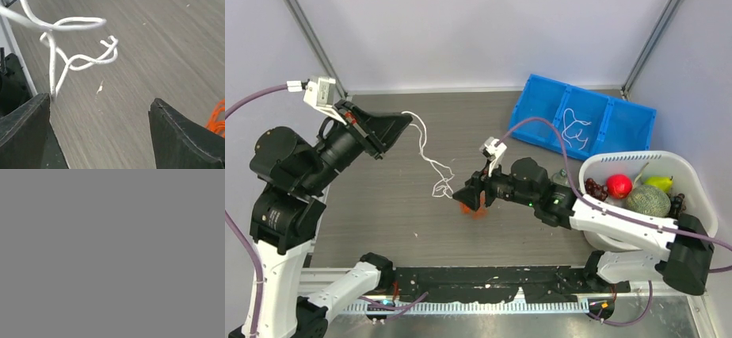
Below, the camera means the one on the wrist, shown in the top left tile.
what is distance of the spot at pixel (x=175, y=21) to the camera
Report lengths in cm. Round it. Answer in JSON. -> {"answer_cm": 42}
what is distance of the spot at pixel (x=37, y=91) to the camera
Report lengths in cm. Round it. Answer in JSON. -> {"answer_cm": 48}
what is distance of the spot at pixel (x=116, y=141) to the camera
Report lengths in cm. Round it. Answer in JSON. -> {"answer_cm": 39}
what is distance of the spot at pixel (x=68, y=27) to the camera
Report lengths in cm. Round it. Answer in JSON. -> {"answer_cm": 49}
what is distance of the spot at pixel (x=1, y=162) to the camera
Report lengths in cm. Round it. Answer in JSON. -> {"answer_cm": 8}
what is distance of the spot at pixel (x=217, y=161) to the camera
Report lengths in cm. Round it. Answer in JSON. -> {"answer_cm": 7}
